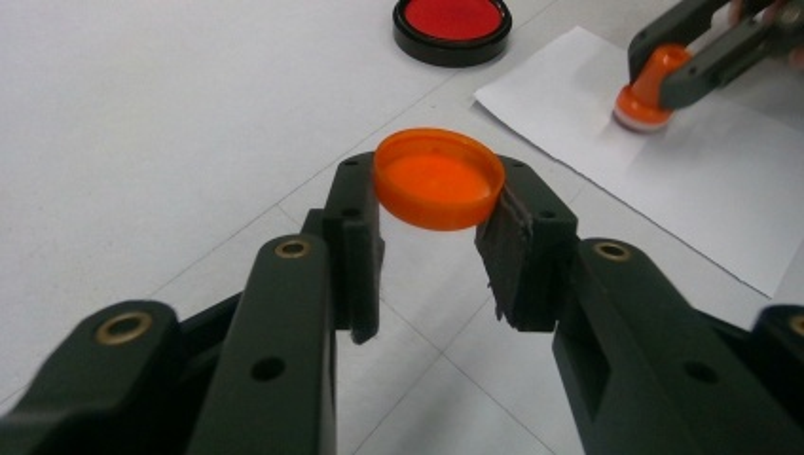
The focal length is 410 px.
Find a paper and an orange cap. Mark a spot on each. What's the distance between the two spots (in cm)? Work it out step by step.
Paper: pixel (708, 175), depth ≈ 18.9 cm
Orange cap: pixel (438, 175), depth ≈ 8.2 cm
Offset in the image plane ≈ 13.5 cm
Depth offset = 18.9 - 8.2 = 10.7 cm
Total distance = √(offset in the image plane² + depth offset²) = √(13.5² + 10.7²) = 17.2 cm
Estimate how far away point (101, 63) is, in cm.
22.6
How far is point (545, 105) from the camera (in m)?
0.213
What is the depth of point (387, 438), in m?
0.127
